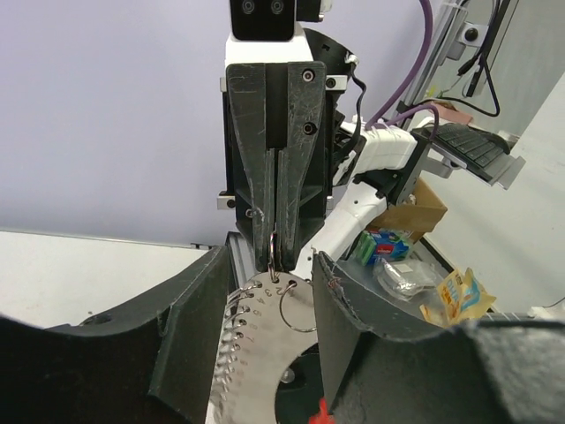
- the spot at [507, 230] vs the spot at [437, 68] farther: spot at [507, 230]
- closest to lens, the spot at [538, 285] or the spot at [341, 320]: spot at [341, 320]
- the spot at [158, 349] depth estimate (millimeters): 68
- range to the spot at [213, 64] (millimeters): 632
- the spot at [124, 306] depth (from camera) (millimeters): 85
